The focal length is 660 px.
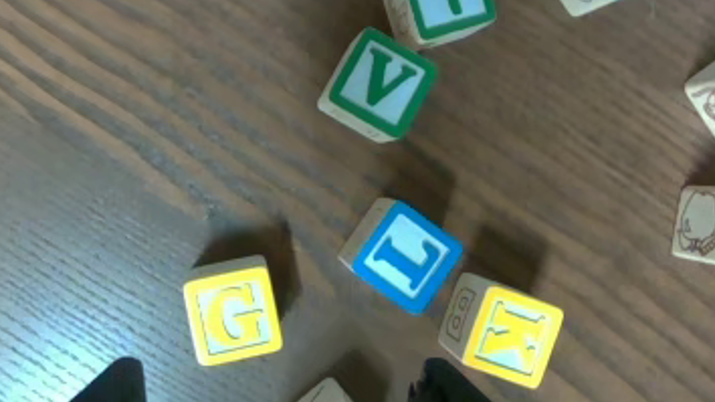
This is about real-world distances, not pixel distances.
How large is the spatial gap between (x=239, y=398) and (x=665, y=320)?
0.578 ft

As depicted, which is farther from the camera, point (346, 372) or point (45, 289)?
point (346, 372)

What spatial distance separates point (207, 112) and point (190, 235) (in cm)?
4.8

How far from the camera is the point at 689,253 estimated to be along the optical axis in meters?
0.28

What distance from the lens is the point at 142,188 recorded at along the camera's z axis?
246 millimetres

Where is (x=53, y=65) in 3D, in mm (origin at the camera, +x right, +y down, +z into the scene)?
(-117, -52, 238)

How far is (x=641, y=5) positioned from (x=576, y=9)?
0.03 meters

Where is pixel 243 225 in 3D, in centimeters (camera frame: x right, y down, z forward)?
(-4.5, 0.9, 25.4)

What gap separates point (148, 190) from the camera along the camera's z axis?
0.25m

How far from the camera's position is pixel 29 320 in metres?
0.24

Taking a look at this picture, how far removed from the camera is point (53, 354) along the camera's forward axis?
24.3cm

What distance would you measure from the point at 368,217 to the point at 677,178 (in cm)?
13.1

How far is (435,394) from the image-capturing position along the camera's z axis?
8.6 cm

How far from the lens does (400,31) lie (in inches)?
9.79

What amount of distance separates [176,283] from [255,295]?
42 millimetres

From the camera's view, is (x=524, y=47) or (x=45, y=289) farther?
(x=524, y=47)

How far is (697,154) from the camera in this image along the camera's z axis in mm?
287

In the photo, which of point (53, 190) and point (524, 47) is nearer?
point (53, 190)

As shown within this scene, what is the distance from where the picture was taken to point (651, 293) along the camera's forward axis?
0.940 ft

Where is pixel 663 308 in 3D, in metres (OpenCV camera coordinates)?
(0.123, 0.043, 0.288)

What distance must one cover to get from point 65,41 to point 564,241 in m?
0.21
